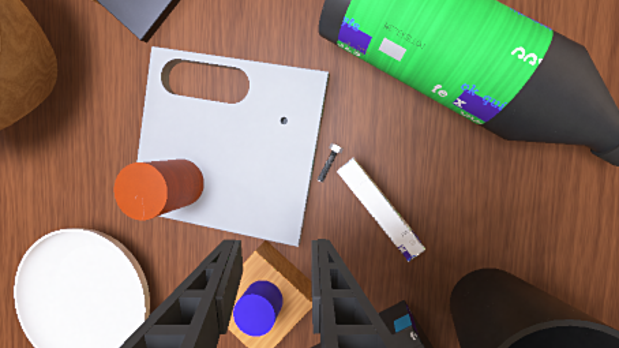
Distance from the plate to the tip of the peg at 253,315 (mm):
24
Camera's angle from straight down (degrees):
10
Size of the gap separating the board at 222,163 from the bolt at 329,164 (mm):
5
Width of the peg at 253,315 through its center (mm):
29
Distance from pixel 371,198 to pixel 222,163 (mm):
120
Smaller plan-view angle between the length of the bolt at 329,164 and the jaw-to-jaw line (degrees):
64
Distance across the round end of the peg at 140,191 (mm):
39
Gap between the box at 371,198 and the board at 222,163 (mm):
21
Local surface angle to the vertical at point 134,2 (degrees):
81
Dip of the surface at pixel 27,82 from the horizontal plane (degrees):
67
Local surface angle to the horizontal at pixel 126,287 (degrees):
0
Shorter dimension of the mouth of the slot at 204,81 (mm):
29
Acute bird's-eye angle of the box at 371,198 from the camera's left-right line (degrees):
51
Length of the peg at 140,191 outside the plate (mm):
53
